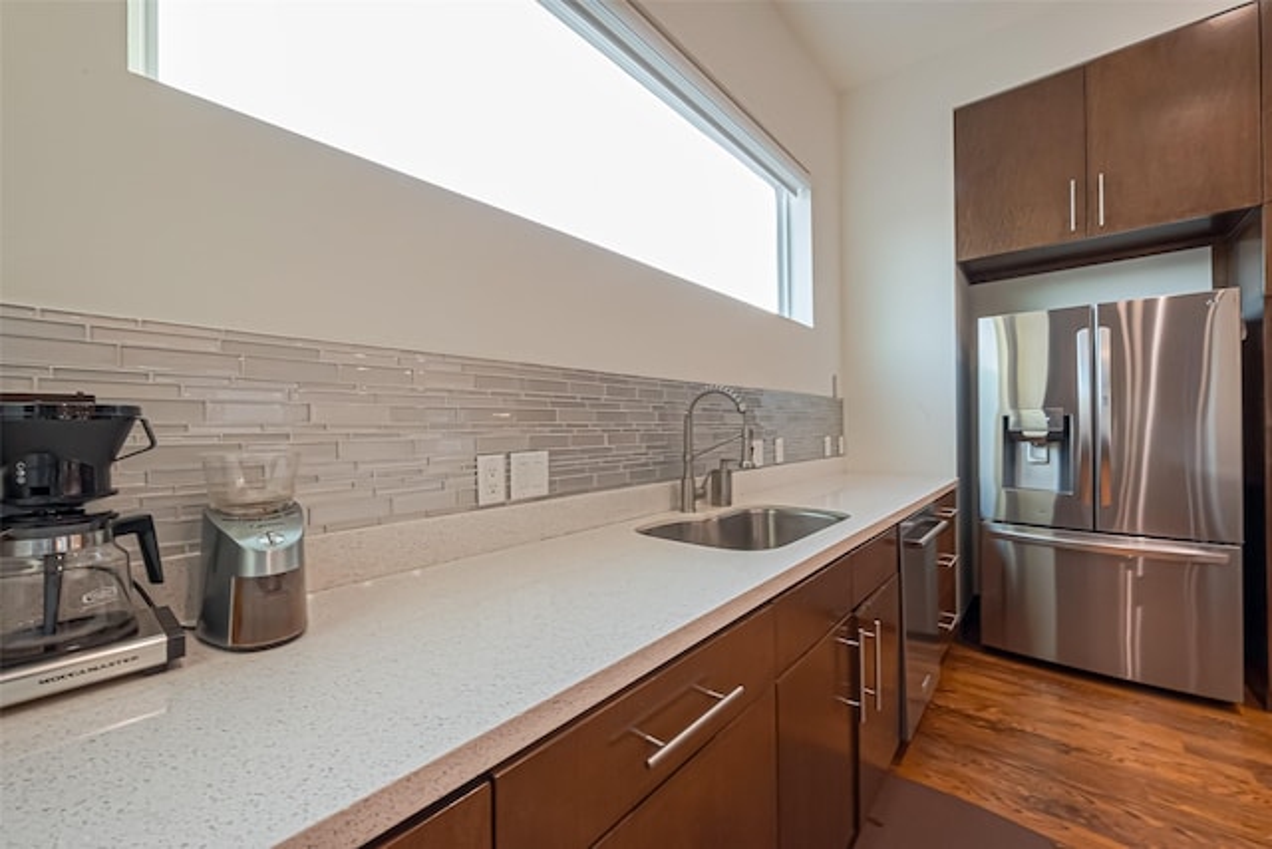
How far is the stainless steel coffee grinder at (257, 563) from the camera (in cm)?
64.1
